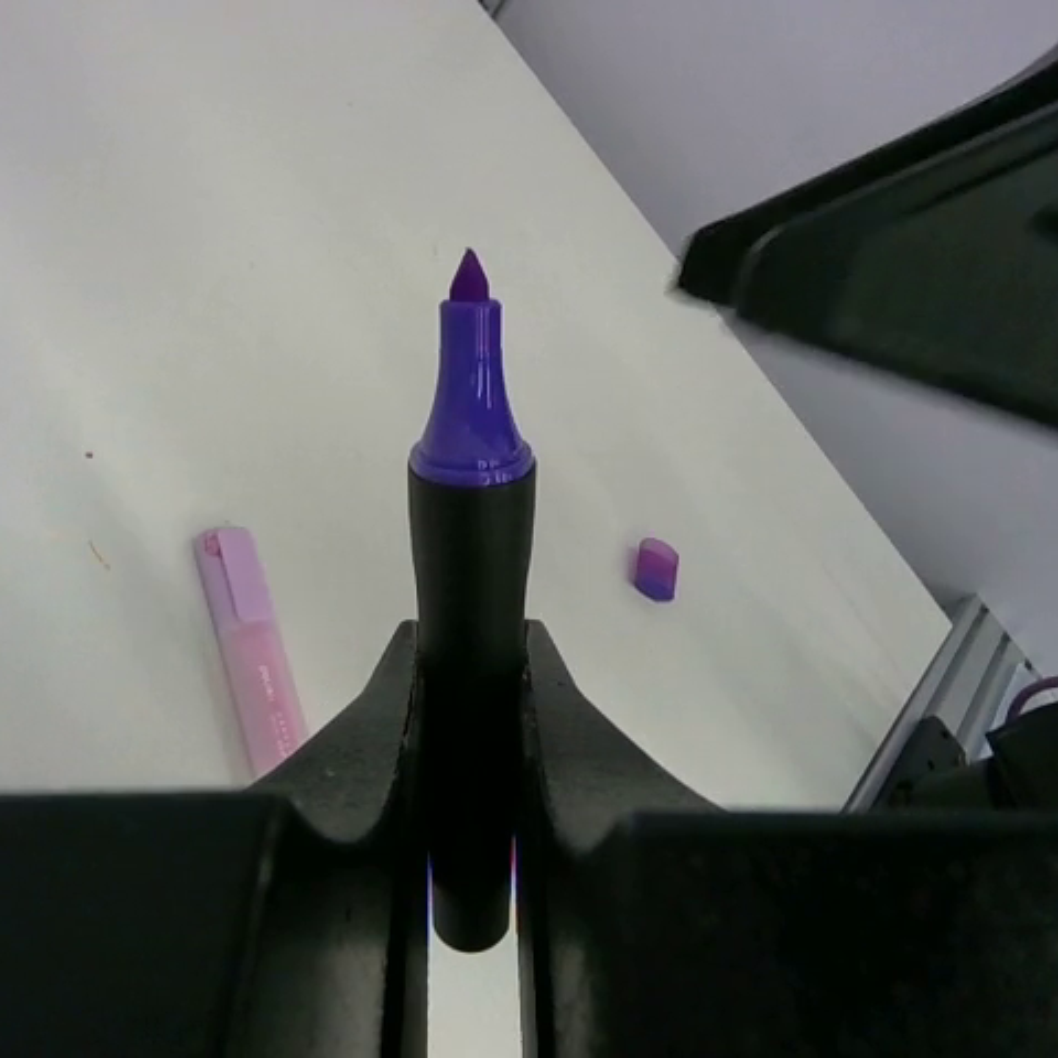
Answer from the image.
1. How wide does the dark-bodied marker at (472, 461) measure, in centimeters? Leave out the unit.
1.4
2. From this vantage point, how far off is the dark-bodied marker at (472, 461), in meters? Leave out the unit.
0.106
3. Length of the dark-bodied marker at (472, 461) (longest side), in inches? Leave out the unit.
4.0
